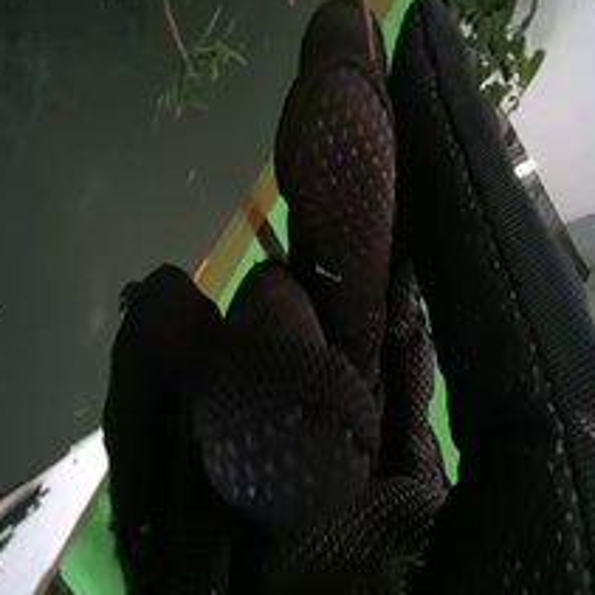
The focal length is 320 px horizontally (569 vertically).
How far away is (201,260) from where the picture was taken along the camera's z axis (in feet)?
0.998

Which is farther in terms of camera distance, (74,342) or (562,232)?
(562,232)

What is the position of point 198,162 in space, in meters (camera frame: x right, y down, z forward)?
(-0.066, -0.051, 0.215)

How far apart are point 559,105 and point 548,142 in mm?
232

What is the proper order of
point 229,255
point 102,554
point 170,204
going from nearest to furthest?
point 170,204, point 229,255, point 102,554

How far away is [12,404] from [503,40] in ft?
10.206

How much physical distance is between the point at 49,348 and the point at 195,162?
0.101 m

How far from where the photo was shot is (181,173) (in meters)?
0.203

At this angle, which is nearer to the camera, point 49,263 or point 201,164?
point 49,263

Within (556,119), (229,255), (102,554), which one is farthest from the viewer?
(556,119)

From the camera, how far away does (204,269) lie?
1.078ft

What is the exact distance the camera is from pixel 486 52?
2.476m

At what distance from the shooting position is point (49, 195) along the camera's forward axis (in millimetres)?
127

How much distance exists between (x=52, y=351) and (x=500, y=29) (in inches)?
120.93

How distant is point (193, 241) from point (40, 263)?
131mm

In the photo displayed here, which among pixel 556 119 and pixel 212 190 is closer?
pixel 212 190

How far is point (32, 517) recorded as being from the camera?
0.832 feet

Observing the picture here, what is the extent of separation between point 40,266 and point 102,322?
0.224 ft

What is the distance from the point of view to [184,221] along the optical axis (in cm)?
23.8

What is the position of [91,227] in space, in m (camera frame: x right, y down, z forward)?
(-0.101, -0.019, 0.156)

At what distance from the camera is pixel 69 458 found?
10.32 inches

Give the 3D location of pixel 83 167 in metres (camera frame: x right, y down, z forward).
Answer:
(-0.090, -0.031, 0.135)

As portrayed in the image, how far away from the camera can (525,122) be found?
2844 mm
